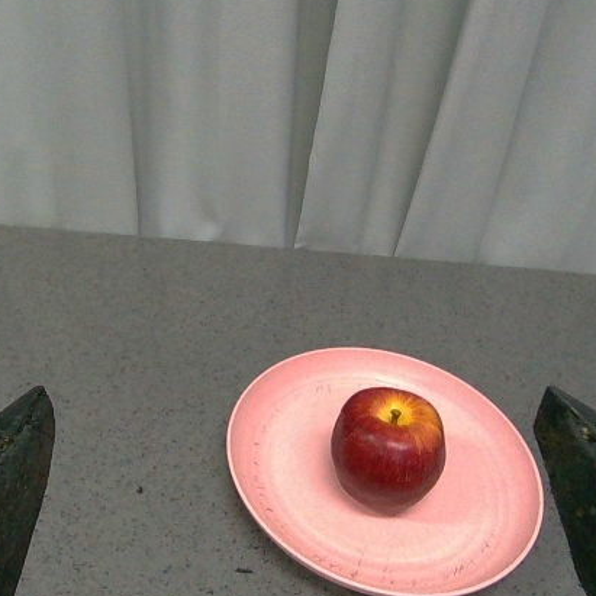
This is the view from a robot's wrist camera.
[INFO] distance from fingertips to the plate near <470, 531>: 362 mm
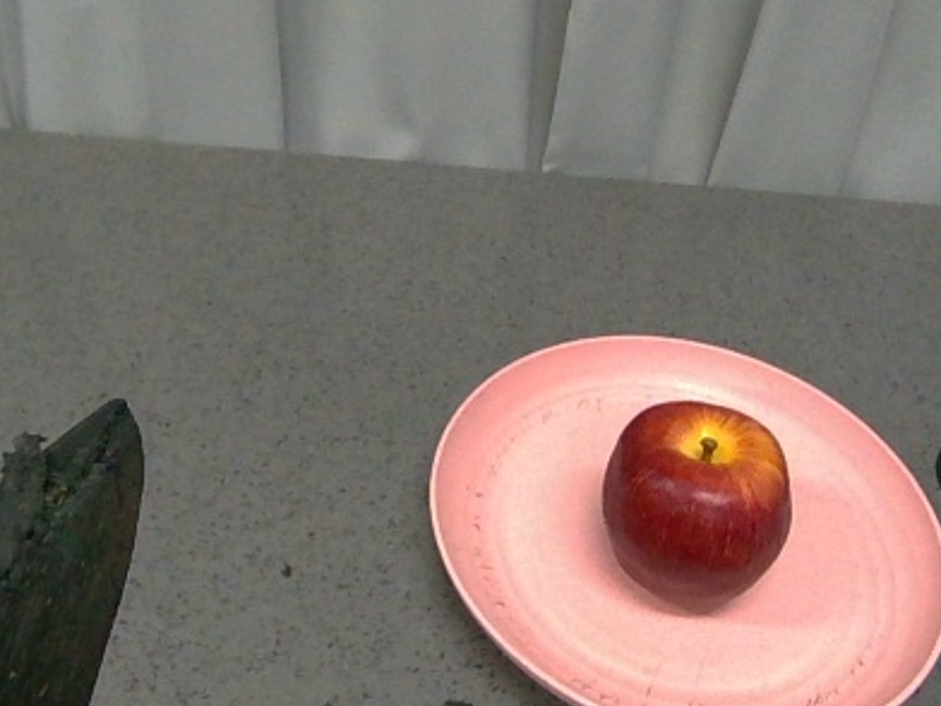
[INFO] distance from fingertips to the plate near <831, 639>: 364 mm
